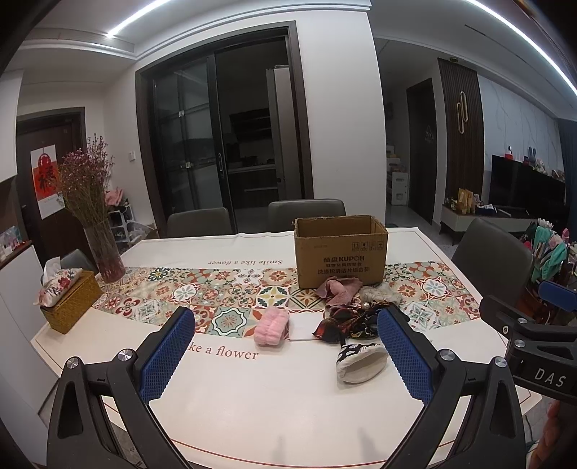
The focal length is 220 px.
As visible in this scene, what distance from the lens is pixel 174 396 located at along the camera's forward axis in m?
0.31

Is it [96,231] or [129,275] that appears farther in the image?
[129,275]

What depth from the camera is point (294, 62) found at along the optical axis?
1.26 m

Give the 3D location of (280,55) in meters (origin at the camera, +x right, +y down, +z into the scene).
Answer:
(-0.078, -2.509, 2.121)

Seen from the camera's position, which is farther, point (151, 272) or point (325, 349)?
point (151, 272)

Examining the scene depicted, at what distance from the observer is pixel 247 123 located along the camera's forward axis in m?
3.44

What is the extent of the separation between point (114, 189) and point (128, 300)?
2063 millimetres

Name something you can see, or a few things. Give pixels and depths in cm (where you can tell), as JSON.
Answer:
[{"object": "white folded cloth", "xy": [302, 327], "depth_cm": 46.6}, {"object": "table", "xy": [289, 415], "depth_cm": 28.3}, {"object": "fluffy pink roll", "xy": [271, 327], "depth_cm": 42.5}, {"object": "dusty pink cloth", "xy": [339, 290], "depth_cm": 49.7}, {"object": "woven tissue box", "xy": [69, 299]}, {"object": "dark patterned scarf", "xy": [352, 323], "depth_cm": 42.1}]

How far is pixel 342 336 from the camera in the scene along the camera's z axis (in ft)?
1.33

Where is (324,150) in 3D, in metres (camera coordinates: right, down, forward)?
(0.292, -0.722, 1.558)

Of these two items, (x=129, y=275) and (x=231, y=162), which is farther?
(x=231, y=162)

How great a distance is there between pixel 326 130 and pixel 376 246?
51.23 inches

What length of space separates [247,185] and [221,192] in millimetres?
1932

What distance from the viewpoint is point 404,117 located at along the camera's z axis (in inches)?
117.09

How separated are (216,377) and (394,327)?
1.271 ft

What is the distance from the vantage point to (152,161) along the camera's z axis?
1787 mm

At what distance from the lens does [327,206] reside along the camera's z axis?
100.4 centimetres

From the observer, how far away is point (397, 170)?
349.3 centimetres
